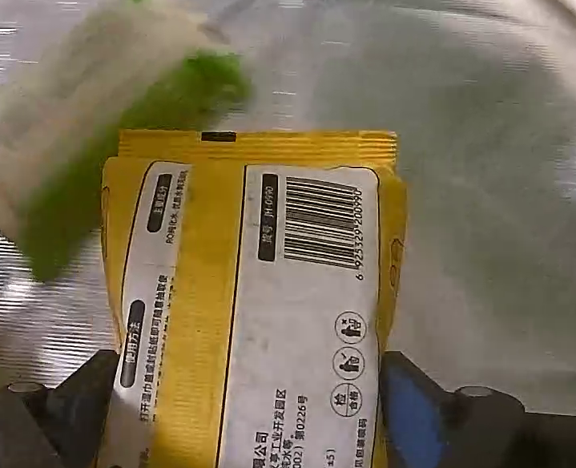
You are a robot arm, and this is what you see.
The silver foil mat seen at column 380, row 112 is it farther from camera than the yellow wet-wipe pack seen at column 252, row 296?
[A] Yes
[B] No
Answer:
[A] Yes
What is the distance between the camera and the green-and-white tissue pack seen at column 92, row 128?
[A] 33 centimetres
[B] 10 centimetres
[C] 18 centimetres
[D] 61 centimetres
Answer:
[C] 18 centimetres
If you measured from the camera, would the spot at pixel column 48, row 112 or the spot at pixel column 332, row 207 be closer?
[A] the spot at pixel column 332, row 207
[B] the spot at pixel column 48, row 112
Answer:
[A] the spot at pixel column 332, row 207
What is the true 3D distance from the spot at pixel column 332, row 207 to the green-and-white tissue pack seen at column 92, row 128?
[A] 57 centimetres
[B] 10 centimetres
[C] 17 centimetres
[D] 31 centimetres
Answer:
[B] 10 centimetres
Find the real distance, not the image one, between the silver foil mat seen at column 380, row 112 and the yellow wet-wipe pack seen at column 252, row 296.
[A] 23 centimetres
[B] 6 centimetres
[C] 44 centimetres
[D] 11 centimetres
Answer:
[D] 11 centimetres
